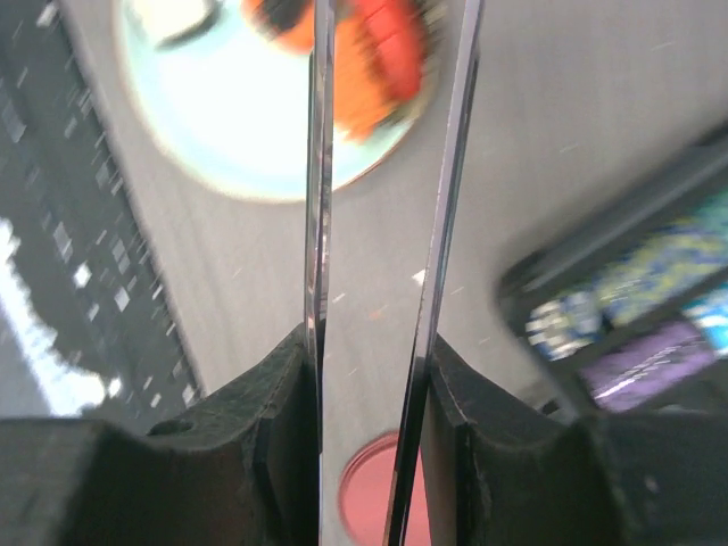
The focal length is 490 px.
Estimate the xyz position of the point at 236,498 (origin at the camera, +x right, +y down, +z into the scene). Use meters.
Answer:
(-0.016, 0.028, 0.061)

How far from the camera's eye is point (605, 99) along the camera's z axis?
1.023 ft

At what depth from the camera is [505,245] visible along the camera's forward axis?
0.345 m

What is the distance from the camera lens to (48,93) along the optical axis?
0.340 m

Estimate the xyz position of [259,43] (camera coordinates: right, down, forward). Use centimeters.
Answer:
(-6.5, -14.3, 31.0)

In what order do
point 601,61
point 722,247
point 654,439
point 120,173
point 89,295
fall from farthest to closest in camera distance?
point 89,295 > point 120,173 > point 601,61 > point 722,247 > point 654,439

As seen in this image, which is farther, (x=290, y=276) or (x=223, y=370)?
(x=223, y=370)

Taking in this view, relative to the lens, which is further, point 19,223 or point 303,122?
point 19,223

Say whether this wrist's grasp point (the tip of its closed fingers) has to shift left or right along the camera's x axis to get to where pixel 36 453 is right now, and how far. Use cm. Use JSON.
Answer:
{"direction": "left", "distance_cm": 2.3}

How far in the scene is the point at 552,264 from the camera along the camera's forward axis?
0.992ft

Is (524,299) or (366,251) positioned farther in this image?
(366,251)

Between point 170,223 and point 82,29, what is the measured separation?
136 millimetres

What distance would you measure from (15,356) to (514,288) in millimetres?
392

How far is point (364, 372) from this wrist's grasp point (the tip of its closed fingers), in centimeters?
24.1

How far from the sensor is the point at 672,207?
278 mm

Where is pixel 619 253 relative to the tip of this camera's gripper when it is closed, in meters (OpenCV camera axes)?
(0.151, -0.032, 0.139)

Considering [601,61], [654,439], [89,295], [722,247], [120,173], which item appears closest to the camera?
[654,439]

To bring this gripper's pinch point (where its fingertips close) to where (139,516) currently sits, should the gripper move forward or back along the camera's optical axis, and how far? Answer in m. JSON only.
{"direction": "back", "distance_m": 0.105}

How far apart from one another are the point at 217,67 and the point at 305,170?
87mm

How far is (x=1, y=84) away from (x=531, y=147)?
361 millimetres

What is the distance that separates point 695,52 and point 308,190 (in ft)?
0.851

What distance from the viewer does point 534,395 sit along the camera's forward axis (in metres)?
0.377

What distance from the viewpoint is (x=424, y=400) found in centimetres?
12.0

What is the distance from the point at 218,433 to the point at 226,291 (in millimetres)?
316

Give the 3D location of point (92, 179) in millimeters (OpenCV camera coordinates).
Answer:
(-193, -67, 355)

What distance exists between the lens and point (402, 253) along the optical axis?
35.3cm

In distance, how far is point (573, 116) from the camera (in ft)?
1.038
